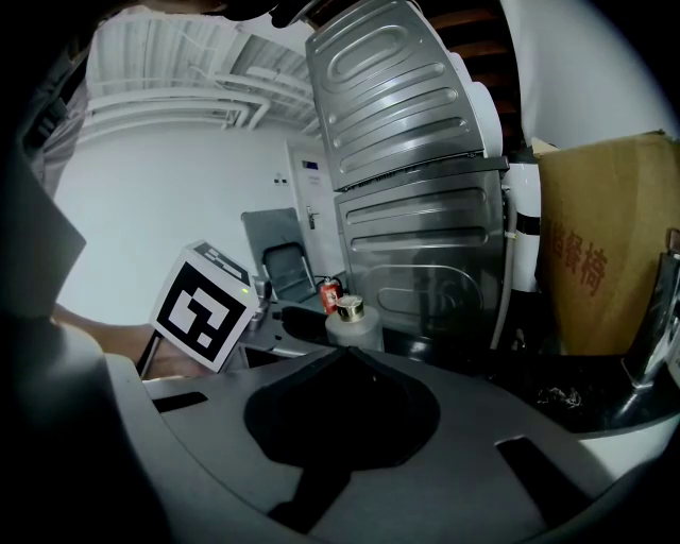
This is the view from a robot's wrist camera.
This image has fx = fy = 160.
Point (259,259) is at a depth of 1.47 m.
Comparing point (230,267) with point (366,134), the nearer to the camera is point (230,267).
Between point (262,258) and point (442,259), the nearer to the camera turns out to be point (442,259).
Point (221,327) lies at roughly 0.09 m from the camera.
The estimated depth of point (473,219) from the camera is 0.31 m.
